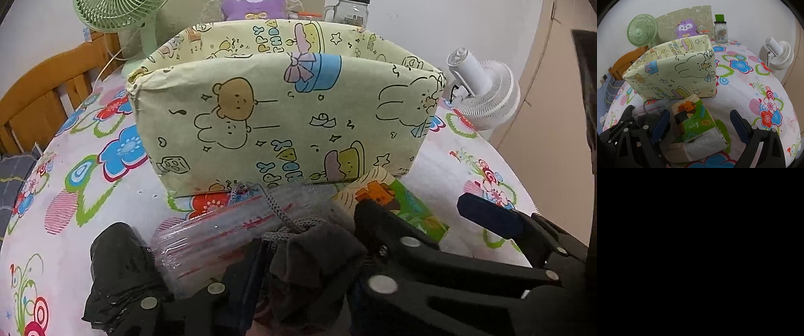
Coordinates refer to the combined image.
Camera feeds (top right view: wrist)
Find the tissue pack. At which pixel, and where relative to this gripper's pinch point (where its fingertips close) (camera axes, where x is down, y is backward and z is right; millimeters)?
(696, 120), offset (11, 17, -6)

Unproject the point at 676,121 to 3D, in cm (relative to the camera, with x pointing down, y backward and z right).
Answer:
(5.3, -11.6, -3.7)

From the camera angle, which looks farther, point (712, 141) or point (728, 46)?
point (728, 46)

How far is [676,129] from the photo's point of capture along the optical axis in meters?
0.127

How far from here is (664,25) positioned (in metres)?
0.413

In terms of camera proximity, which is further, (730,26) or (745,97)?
(730,26)

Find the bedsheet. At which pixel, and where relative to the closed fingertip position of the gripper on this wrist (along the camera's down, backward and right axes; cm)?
[745, 90], offset (-3.2, -3.2, 10.4)

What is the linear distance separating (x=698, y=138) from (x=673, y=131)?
5.5 centimetres

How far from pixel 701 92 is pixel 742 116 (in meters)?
0.089

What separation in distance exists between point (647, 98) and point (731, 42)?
520mm

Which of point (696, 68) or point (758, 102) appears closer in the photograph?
point (696, 68)

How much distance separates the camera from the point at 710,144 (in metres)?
0.088

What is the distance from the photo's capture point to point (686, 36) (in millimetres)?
389

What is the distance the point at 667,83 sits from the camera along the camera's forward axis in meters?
0.129

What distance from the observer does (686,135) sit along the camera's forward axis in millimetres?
98

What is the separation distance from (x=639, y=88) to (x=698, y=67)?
0.140 meters

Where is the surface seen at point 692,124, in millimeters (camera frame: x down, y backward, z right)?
(52, -108, -10)

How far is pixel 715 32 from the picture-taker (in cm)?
37.0

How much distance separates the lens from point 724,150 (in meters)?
0.090
